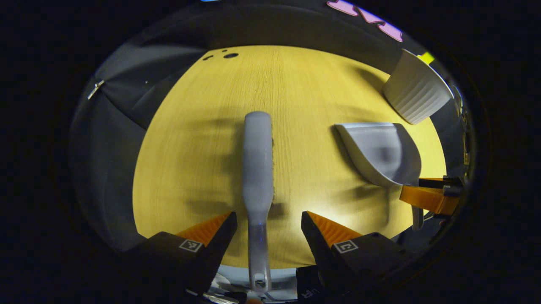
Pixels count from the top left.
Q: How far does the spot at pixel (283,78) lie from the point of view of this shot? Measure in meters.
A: 0.266 meters
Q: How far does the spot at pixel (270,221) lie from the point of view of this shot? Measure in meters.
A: 0.162 meters
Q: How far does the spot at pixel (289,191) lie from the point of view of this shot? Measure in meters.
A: 0.179 meters
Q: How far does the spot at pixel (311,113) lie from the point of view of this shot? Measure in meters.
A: 0.227 meters
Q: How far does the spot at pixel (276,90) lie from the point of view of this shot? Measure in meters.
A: 0.249 meters
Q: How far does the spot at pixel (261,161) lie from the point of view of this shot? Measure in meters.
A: 0.136 meters
